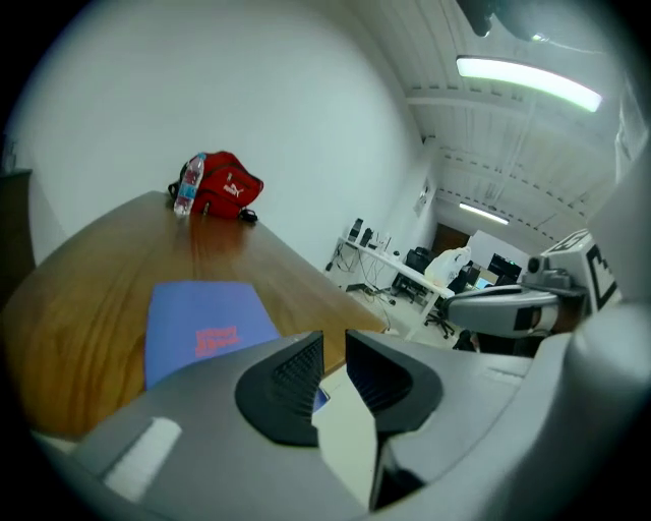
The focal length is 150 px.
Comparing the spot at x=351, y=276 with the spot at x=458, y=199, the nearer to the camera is the spot at x=351, y=276.
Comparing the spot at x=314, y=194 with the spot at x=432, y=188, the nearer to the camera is the spot at x=314, y=194.
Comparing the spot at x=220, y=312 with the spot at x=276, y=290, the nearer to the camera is the spot at x=220, y=312.
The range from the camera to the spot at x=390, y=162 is 1.61 meters.
